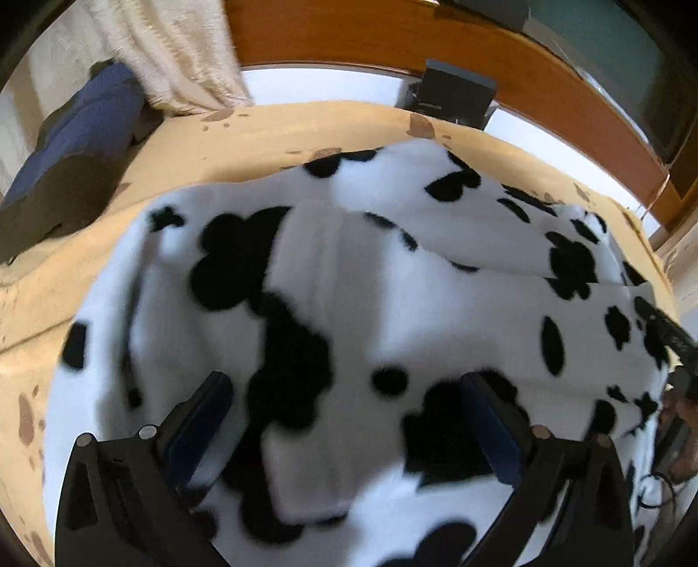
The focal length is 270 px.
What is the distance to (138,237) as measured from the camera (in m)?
0.102

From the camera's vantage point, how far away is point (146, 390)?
86 millimetres

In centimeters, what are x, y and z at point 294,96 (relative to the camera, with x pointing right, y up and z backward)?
(-5.8, 24.2, -25.7)

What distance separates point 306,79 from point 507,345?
0.327 metres

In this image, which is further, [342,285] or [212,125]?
[212,125]

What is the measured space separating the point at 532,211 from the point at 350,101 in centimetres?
22.2

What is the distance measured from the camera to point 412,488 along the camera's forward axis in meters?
0.083

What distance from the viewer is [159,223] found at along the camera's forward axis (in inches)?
4.48

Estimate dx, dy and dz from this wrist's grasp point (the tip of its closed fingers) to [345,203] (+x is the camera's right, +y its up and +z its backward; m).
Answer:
(0.002, 0.091, -0.027)

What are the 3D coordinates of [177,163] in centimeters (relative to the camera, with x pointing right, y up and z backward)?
(-14.7, 11.8, -18.6)

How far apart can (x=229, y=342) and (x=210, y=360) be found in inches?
0.48

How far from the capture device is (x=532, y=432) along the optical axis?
0.061 metres

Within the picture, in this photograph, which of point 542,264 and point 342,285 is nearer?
point 342,285

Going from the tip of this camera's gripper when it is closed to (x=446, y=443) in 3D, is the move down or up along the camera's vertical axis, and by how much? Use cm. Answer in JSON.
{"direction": "down", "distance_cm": 2.3}

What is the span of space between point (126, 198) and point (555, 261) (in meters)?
0.350

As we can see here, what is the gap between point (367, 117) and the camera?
0.236m

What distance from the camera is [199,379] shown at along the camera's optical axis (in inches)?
3.90

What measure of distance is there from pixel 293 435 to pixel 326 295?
0.060 m

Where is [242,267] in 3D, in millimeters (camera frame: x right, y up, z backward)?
(-49, 14, -126)

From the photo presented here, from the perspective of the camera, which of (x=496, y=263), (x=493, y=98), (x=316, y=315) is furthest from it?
(x=493, y=98)

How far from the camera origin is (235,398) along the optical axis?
99 millimetres

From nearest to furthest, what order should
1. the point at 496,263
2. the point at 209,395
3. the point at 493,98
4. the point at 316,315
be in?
the point at 209,395
the point at 316,315
the point at 496,263
the point at 493,98

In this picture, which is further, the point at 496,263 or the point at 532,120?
the point at 532,120

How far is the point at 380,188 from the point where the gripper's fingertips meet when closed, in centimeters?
11.0

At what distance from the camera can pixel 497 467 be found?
65mm

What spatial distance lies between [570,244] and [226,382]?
265mm

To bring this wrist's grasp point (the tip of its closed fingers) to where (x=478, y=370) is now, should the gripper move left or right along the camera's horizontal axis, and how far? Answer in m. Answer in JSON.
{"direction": "right", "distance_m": 0.061}
